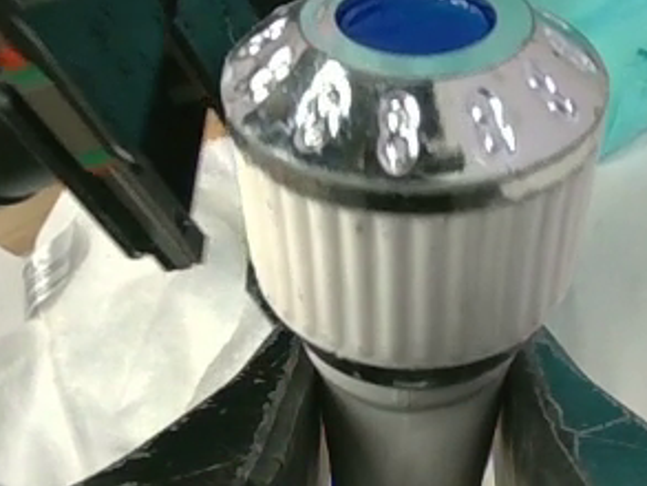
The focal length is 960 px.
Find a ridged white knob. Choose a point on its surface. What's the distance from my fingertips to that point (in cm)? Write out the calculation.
Where the fingertips would meet: pixel (413, 318), depth ≈ 15.0 cm
Ridged white knob: pixel (411, 91), depth ≈ 8.2 cm
Ahead = object depth - fingertip depth = 8.2 - 15.0 = -6.8 cm
Right of the fingertips ≈ 0.1 cm
Down from the fingertips ≈ -2.7 cm
Straight-line distance = √(ahead² + right² + down²) = √((-6.8)² + 0.1² + (-2.7)²) = 7.3 cm
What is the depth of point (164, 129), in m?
0.21
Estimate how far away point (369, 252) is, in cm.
8.3
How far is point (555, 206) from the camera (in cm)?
8.5
